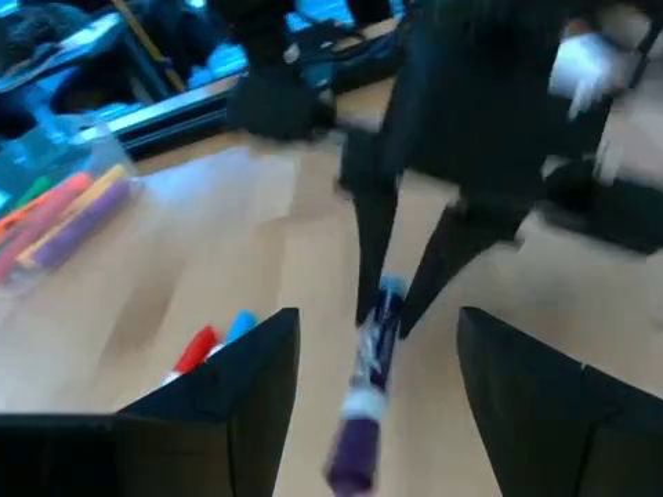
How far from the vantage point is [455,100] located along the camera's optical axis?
0.132m

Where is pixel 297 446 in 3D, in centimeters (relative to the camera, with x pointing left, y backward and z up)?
(1.7, -22.5, -10.0)

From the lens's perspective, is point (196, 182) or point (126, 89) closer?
point (196, 182)

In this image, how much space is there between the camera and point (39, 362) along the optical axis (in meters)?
0.351

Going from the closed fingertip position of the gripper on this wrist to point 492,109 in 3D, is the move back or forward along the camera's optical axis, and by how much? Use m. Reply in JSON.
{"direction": "forward", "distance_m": 0.021}

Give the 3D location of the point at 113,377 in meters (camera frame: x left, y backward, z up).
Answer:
(0.150, -0.308, -0.089)

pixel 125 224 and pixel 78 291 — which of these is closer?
pixel 78 291

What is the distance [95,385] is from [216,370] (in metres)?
0.287

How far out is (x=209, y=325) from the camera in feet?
0.977

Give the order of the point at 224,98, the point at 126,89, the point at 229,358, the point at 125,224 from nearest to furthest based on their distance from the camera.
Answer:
the point at 229,358 → the point at 125,224 → the point at 224,98 → the point at 126,89

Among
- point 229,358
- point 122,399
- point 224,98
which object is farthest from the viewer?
point 224,98

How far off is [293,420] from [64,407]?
0.580 ft

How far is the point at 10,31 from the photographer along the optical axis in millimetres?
1721

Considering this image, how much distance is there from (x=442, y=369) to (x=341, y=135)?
12.6 cm

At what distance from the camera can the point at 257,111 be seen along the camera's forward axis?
0.619 feet

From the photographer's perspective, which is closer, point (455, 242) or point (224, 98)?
point (455, 242)

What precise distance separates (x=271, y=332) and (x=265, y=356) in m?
0.012

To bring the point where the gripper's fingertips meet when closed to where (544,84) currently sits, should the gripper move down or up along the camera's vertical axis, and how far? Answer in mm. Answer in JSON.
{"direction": "up", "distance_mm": 67}

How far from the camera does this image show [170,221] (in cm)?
43.2

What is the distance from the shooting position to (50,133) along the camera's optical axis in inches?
22.30

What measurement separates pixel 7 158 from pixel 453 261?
0.567 metres

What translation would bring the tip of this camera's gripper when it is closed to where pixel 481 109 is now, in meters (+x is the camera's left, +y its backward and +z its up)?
(-0.032, -0.022, 0.061)

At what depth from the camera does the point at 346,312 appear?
0.905ft

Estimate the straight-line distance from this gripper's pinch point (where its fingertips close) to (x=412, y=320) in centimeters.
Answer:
10.8

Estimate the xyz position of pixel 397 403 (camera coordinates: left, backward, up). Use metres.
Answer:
(-0.033, -0.222, -0.078)

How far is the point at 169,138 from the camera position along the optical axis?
21.13 inches

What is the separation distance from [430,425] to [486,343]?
5.48 inches
